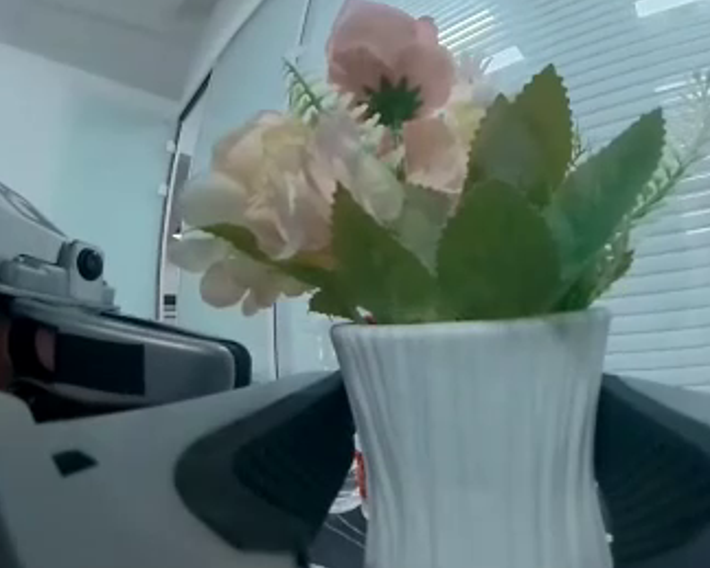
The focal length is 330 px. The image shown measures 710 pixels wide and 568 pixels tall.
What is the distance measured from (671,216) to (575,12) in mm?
369

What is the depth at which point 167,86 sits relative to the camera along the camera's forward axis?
2551 millimetres

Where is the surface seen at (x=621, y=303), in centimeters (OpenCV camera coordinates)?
(32.4, 4.0, 32.9)

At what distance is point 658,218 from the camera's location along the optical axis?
0.280 metres

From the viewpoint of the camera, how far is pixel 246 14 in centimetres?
151.3

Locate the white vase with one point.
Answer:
(476, 534)

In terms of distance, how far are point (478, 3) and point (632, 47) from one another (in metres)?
0.349

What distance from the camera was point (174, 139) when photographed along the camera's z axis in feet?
8.275

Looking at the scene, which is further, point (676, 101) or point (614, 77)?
point (614, 77)

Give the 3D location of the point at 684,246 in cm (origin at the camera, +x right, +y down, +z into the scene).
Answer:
(37.5, -2.5, 25.9)

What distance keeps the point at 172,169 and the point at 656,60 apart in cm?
298.7

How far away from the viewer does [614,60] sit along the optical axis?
29.3 cm

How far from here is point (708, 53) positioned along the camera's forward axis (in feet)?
0.612

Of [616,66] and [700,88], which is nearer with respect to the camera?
[700,88]

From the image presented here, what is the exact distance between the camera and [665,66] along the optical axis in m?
0.239

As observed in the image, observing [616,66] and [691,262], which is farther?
[616,66]

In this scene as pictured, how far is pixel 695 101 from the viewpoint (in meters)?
0.218

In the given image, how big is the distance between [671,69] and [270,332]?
1.124 m
